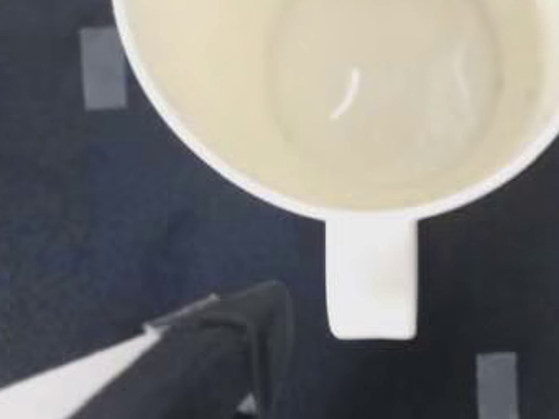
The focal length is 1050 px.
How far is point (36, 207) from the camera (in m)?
0.251
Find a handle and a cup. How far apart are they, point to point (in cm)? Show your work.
Handle: at (370, 248), depth ≈ 18.1 cm
Cup: at (370, 64), depth ≈ 24.8 cm
Offset across the image ≈ 4.8 cm
Depth offset = 24.8 − 18.1 = 6.7 cm
Total distance = √(offset across the image² + depth offset²) = √(4.8² + 6.7²) = 8.2 cm
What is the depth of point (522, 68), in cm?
23.7
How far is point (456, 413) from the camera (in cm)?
25.4
